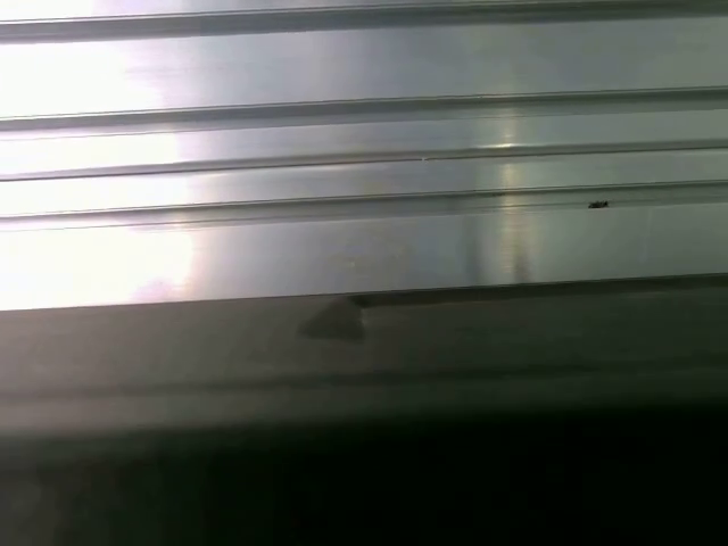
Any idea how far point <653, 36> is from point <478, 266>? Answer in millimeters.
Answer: 122 mm
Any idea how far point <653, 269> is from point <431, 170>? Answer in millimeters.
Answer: 114 mm
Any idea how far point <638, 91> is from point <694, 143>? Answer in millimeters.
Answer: 34 mm
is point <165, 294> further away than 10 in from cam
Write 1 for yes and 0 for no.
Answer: 0
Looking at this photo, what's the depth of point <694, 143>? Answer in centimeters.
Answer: 19.4 cm
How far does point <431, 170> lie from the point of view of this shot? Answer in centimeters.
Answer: 19.4 cm
